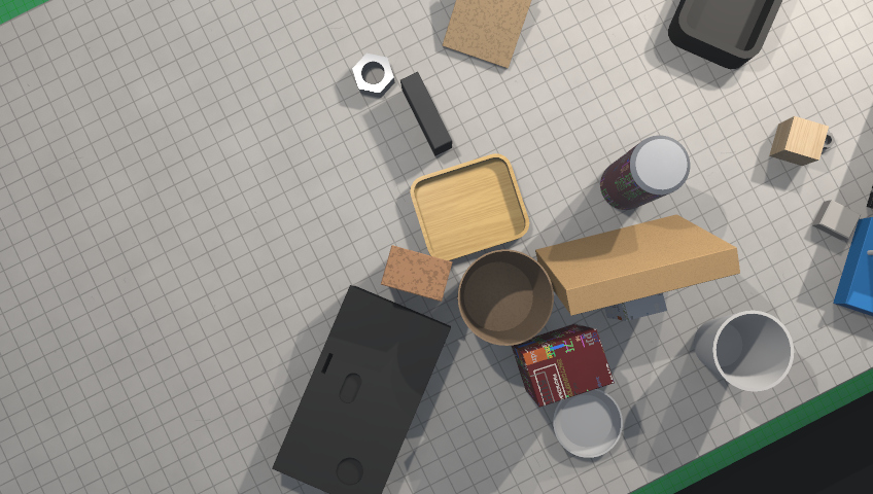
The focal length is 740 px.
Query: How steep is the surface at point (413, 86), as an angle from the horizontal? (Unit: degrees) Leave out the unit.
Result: 0
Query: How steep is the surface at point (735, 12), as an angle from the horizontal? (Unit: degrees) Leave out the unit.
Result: 0
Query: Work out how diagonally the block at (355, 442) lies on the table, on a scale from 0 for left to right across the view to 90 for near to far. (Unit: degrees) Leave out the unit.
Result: 67
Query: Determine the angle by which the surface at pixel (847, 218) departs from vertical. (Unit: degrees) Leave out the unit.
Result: 90
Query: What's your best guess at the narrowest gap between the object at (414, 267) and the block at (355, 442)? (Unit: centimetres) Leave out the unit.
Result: 1.4
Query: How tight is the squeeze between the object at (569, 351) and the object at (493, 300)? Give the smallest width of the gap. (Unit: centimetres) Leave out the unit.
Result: 0.7
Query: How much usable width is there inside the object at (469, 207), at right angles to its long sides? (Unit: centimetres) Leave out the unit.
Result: 8.4
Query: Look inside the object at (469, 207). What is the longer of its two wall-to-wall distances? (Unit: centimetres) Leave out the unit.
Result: 10.2
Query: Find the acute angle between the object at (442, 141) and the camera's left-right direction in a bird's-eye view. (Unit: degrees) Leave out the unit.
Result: 64
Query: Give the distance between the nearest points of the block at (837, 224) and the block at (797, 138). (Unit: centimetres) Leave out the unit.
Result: 4.3
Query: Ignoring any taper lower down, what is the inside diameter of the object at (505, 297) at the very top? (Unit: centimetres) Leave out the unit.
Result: 8.5
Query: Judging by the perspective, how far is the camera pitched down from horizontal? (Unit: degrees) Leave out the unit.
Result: 87
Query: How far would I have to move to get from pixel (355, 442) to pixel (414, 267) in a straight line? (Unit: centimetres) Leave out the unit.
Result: 18.8
